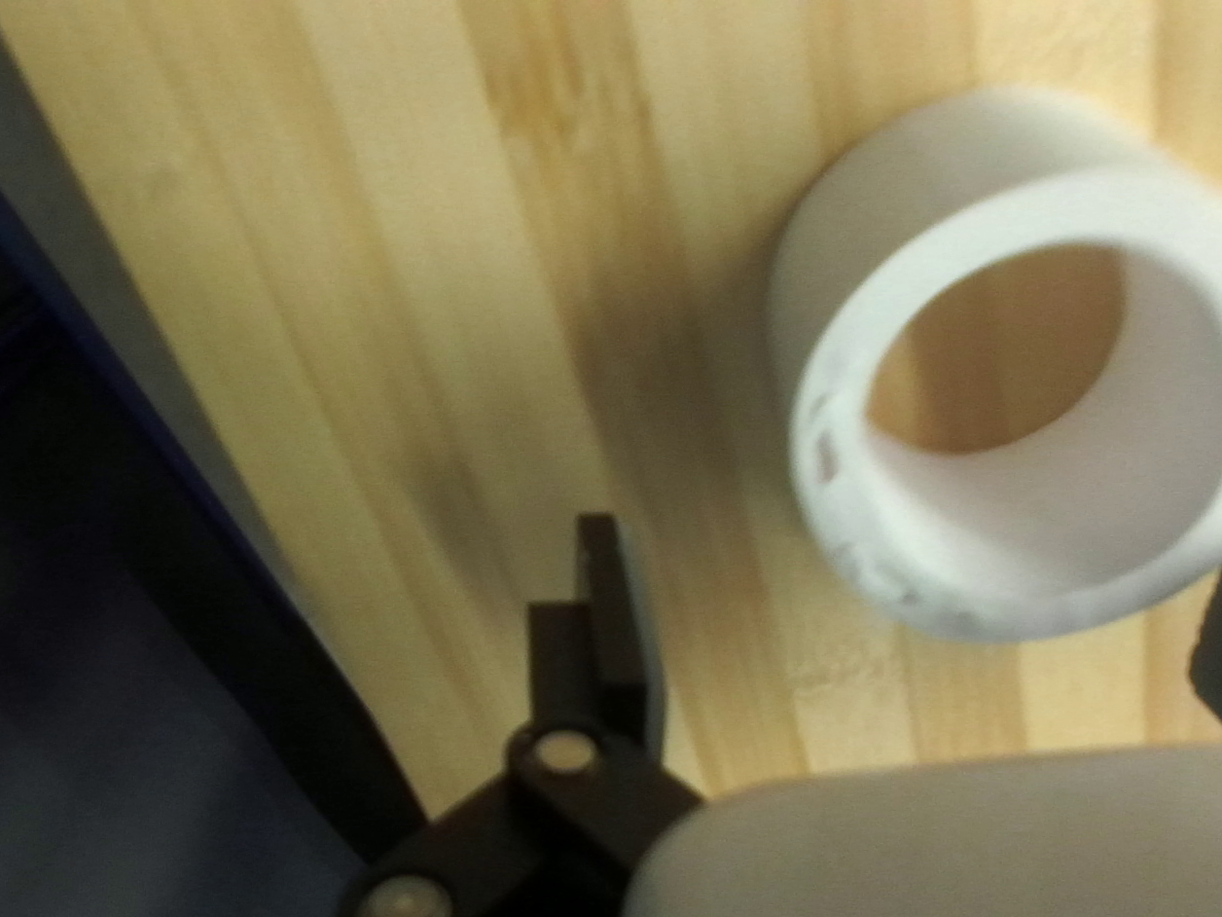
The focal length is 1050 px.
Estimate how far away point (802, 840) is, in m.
0.077
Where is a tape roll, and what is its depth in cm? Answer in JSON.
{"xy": [1016, 541], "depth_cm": 15.2}
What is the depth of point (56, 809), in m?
0.402
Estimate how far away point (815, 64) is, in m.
0.143
